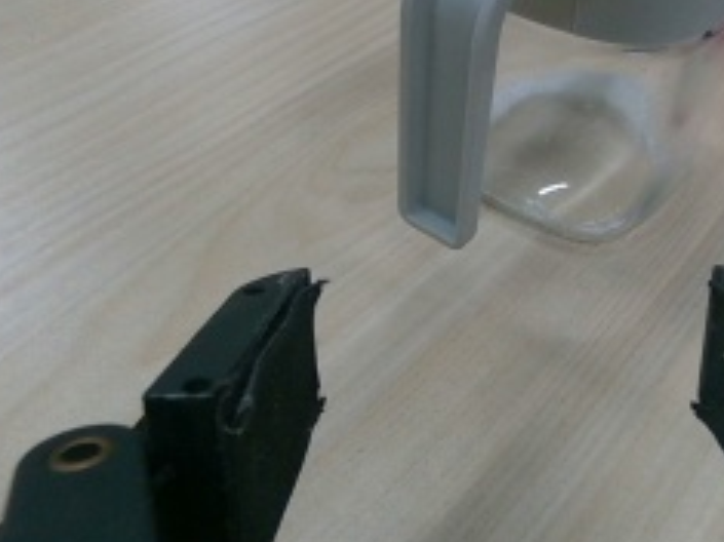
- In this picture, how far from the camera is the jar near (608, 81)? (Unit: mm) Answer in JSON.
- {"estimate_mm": 251}
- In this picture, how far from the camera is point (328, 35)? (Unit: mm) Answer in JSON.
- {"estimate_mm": 289}
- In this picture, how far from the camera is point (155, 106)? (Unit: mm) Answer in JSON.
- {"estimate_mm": 263}
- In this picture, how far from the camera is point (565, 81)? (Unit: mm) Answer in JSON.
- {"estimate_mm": 253}
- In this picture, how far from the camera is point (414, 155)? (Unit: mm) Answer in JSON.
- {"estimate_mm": 160}
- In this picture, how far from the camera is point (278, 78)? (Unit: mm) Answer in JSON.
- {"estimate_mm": 270}
